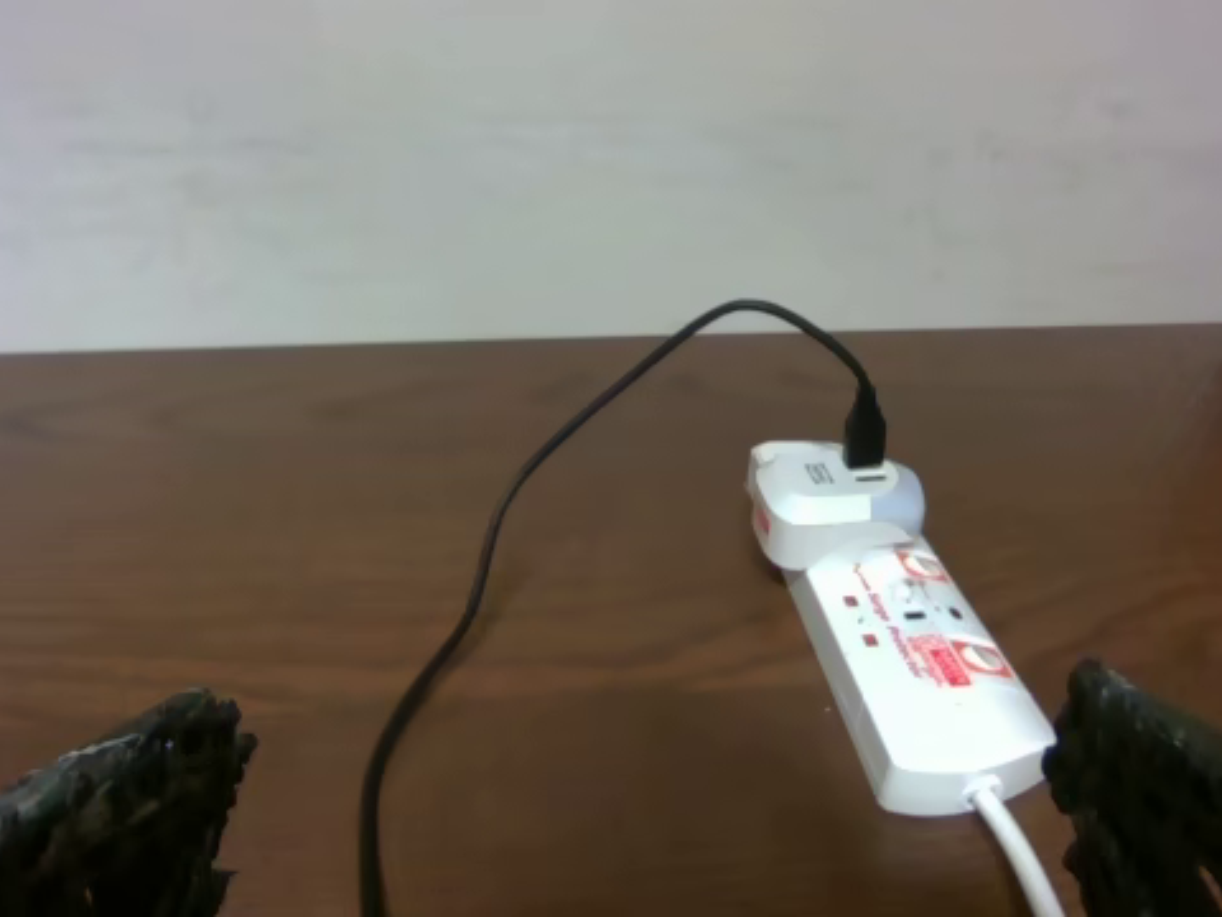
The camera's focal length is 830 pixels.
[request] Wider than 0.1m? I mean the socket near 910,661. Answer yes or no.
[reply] No
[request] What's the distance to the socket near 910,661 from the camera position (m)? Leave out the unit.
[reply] 0.304
